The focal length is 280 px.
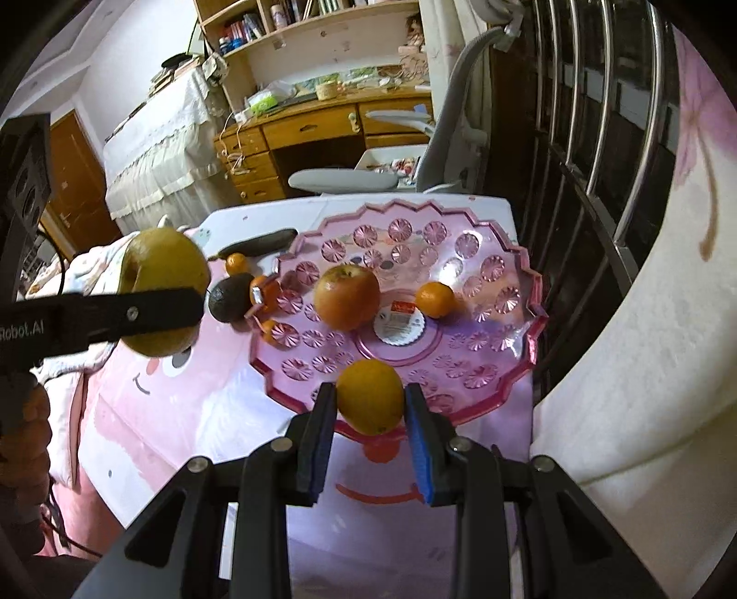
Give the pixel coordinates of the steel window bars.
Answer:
(605, 100)

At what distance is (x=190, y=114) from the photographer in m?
1.030

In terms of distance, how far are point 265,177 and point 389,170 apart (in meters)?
0.833

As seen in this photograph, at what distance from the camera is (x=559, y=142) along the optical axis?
0.395 m

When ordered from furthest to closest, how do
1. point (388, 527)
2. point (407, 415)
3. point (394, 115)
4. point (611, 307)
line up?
point (394, 115) > point (611, 307) > point (388, 527) > point (407, 415)

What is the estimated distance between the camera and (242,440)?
256mm

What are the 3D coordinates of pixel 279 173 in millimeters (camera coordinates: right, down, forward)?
(-470, -754, 1290)

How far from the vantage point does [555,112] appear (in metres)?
0.360

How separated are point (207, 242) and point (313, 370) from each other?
446 millimetres

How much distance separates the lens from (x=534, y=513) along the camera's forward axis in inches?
1.93

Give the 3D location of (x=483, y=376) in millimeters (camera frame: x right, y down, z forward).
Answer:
(90, 47, 207)

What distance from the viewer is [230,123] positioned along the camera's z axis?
123.8cm

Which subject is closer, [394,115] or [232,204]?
[394,115]

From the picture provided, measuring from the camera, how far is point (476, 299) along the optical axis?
281 mm

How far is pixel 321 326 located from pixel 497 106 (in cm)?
77.2

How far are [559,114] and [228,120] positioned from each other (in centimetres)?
168.8

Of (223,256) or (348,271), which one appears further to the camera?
(223,256)

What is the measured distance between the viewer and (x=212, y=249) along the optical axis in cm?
48.8
